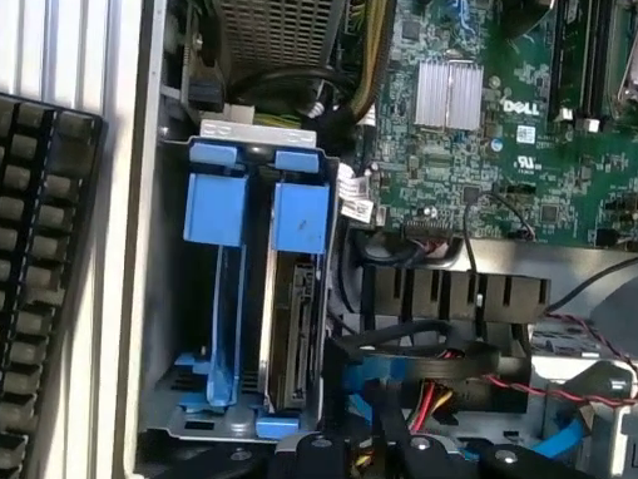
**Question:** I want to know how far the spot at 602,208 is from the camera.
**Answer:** 35.2 cm, roughly.

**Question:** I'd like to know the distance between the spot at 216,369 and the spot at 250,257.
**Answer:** About 5.3 cm apart.

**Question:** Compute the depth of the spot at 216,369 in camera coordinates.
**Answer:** Somewhere near 21.3 cm.

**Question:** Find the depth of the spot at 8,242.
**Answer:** It's 30.5 cm away.

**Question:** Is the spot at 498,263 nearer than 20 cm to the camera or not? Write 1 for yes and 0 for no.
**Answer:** 0

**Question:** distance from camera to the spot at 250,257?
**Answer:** That's 23.2 cm.

